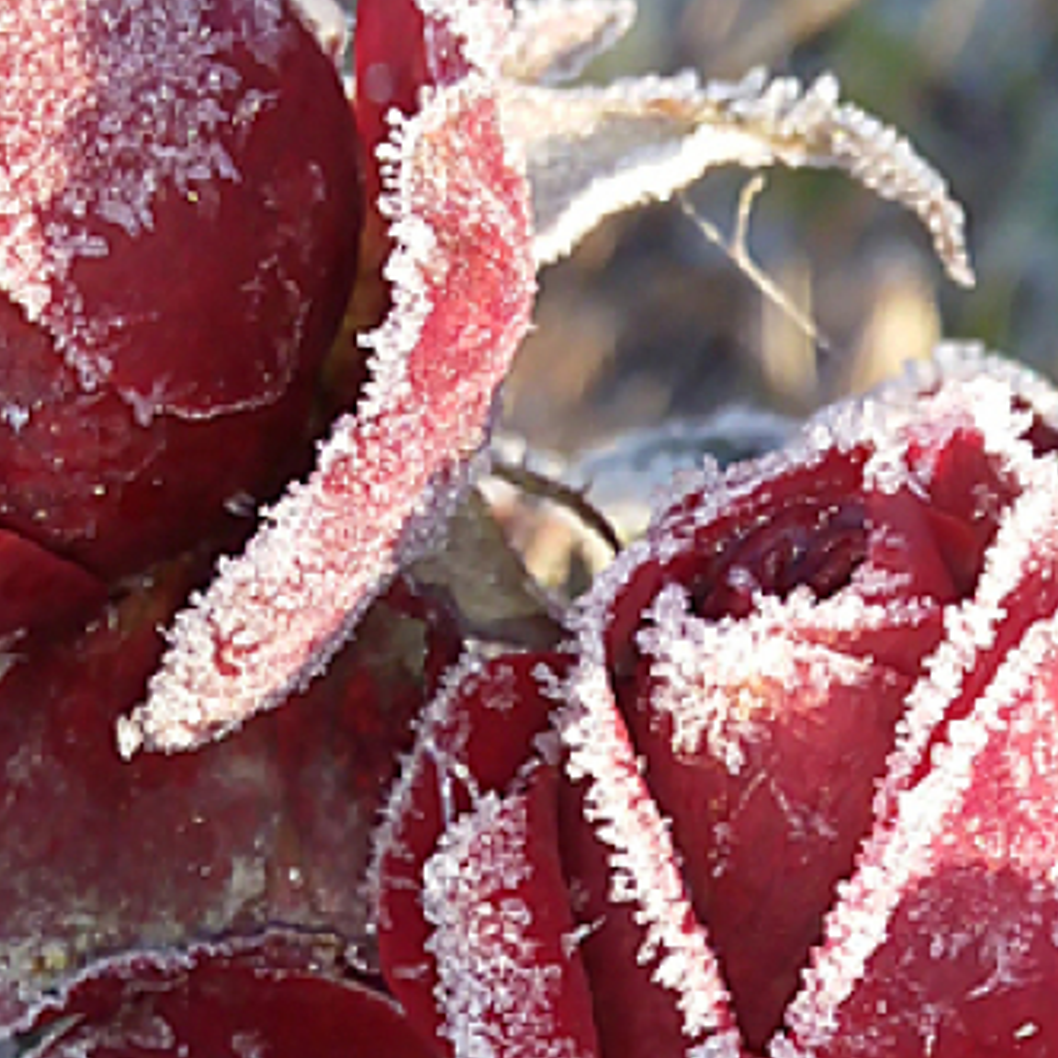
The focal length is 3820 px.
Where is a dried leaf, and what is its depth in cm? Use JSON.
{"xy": [699, 141], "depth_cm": 15.8}
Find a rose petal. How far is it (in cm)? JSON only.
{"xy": [415, 333], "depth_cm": 14.2}
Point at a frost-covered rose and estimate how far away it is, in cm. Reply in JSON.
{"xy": [874, 1024], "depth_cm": 14.1}
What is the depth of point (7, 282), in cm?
14.0
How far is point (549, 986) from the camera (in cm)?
14.3
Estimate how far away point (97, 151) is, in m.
0.142
